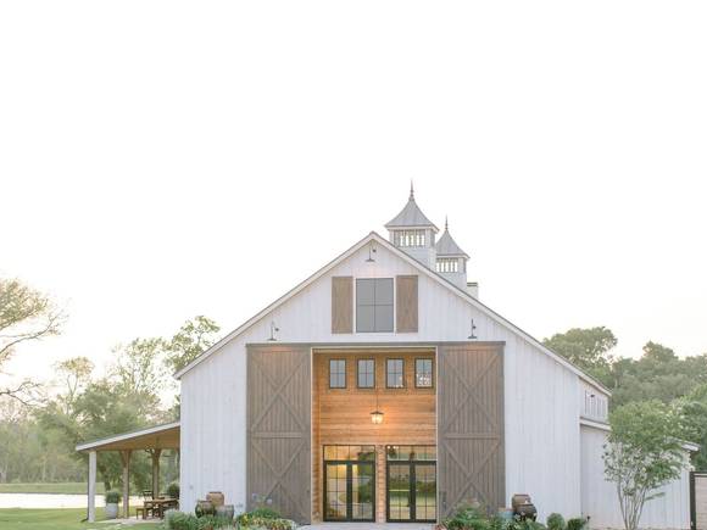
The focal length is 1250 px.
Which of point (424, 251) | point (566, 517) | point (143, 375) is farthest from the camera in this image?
point (143, 375)

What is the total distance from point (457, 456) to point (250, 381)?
6667 millimetres

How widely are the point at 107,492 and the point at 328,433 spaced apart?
12.6 m

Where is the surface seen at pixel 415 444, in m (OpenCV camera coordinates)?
(1.92, 5.59, 38.92)

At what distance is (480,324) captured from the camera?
122 feet

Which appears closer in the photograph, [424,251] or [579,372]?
[579,372]

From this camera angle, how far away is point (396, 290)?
37473 millimetres

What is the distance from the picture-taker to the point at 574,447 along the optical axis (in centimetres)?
3628

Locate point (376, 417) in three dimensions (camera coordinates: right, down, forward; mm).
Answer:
(697, 4716, 38608)

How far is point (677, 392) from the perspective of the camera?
79.7m

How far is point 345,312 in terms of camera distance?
37698 mm

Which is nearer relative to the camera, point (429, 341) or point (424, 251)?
point (429, 341)

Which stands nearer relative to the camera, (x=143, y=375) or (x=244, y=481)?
(x=244, y=481)

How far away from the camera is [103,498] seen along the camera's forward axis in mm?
61188

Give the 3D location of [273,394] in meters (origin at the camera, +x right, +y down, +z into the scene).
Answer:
(-2.42, 3.92, 37.83)

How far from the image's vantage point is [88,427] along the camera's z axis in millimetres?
50594

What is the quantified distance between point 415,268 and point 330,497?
25.9 feet

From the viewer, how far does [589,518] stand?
120 feet

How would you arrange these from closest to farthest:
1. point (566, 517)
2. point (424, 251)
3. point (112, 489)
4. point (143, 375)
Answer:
1. point (566, 517)
2. point (424, 251)
3. point (112, 489)
4. point (143, 375)

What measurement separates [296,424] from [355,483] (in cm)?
318

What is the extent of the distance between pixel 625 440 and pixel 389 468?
26.1 ft

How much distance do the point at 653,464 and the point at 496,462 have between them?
4568 mm

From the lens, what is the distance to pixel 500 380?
36.8 meters
